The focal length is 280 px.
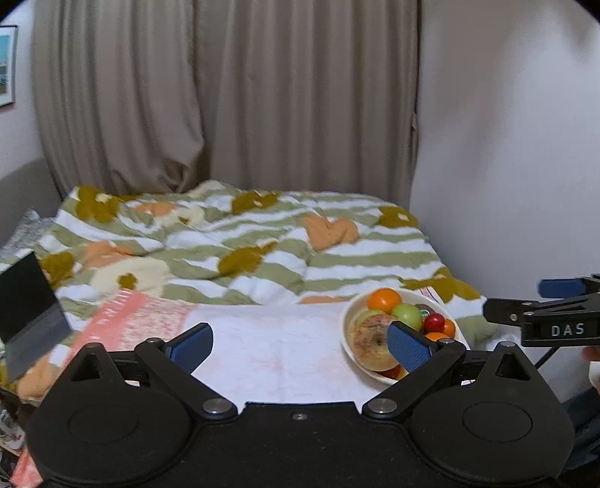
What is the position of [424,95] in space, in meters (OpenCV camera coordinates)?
(0.616, -0.825, 1.116)

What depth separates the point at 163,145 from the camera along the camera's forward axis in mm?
1183

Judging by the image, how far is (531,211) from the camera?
0.63m

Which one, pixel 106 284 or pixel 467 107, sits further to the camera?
pixel 467 107

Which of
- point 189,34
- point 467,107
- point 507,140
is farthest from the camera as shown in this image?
point 189,34

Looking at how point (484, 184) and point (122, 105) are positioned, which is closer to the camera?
point (484, 184)

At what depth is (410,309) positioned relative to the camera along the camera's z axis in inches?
15.08

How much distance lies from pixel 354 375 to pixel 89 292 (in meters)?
0.82

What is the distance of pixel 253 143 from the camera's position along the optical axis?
4.537 feet

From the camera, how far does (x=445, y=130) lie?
1.02m

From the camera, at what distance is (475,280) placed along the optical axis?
93.3cm

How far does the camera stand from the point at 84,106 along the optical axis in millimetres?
993

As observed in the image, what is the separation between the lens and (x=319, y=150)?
1415 millimetres

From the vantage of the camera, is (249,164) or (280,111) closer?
(280,111)

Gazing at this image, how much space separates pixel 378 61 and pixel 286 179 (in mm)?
832

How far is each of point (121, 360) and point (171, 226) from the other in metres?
1.04

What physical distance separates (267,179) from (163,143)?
0.61 m

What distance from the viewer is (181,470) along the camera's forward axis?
3.9 cm

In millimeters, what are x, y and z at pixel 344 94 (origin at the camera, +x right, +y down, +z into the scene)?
(218, -844, 1223)

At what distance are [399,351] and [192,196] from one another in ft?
4.39

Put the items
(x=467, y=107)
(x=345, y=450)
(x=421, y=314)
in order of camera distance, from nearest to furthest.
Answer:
(x=345, y=450) < (x=421, y=314) < (x=467, y=107)

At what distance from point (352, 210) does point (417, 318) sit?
889 mm

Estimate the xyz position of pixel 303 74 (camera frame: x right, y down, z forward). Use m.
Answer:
(0.014, -0.917, 1.152)
